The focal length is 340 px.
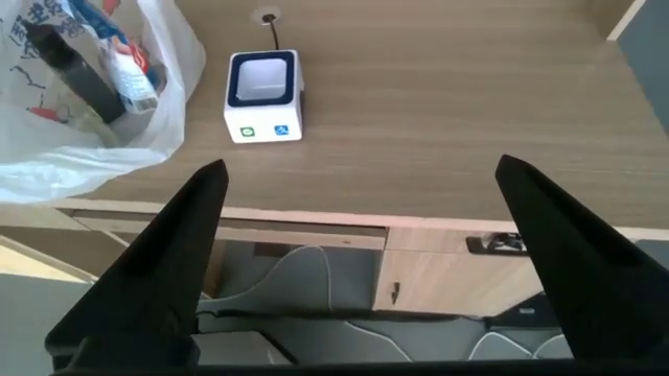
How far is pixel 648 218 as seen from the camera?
39.6cm

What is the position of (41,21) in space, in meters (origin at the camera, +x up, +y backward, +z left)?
(0.211, -0.437, 0.375)

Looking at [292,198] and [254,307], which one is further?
[254,307]

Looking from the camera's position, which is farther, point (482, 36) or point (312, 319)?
point (312, 319)

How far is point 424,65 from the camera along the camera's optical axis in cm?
54.3

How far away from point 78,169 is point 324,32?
1.404 ft

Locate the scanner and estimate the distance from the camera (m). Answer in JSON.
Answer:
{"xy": [264, 96], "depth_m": 0.437}

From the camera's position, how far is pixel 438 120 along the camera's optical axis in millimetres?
483

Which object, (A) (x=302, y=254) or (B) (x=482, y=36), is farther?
(A) (x=302, y=254)

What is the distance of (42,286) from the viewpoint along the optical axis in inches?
44.52

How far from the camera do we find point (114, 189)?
1.445 ft

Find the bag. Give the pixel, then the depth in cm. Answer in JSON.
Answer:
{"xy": [94, 124], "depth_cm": 49.5}

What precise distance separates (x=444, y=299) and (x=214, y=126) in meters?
0.63

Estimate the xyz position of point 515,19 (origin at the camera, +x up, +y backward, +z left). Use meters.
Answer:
(0.292, -0.597, -0.319)

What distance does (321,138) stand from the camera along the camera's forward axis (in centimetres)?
47.4

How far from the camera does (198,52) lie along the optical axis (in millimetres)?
543

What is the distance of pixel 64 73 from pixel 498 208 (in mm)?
563

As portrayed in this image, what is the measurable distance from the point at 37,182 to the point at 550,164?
23.73 inches

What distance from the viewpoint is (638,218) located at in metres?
0.40
